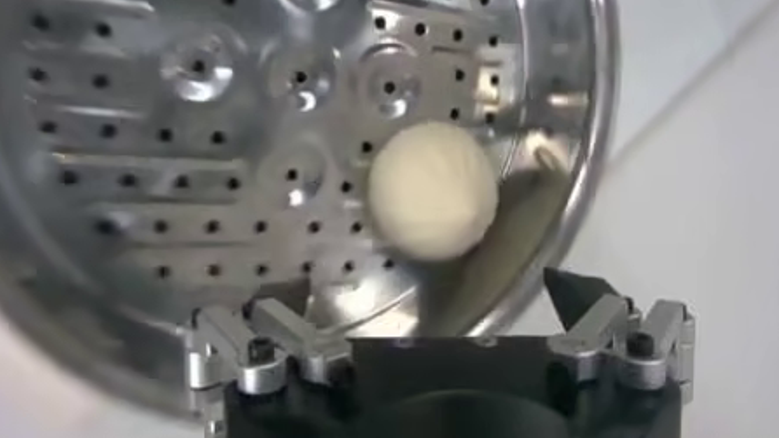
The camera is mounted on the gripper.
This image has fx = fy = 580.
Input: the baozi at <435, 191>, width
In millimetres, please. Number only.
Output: 69
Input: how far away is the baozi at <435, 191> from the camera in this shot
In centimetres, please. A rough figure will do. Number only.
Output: 29
